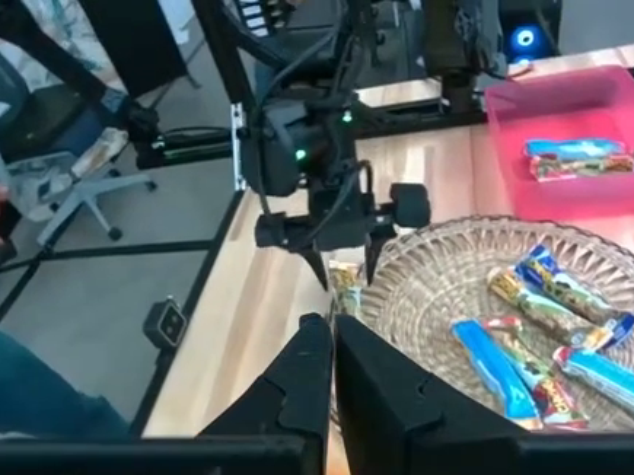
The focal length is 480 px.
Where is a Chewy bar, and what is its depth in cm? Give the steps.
Position in the image: (574, 332)
Edge pixels: (490, 275), (600, 347)
Size in pixels = √((600 − 490)² + (347 − 275)²) = 131 px
Real size ≈ 12.7 cm
Distance from the camera = focal length × real size ÷ size in pixels = 480 × 12.7 ÷ 131 = 46.5 cm
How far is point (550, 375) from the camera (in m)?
0.42
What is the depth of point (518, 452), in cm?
3.8
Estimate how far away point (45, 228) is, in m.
2.59
